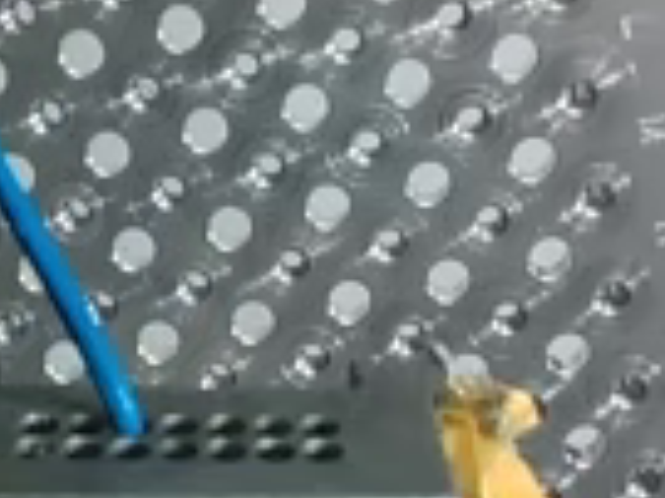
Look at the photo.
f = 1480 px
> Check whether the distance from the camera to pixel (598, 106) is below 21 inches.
yes
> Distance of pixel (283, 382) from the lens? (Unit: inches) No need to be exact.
13 inches
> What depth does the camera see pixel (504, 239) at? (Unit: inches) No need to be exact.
13 inches
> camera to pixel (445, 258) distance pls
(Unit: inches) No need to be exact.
13 inches
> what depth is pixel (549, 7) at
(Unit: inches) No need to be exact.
12 inches
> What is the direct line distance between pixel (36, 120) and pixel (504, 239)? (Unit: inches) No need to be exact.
4 inches
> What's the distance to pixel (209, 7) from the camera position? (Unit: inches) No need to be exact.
12 inches
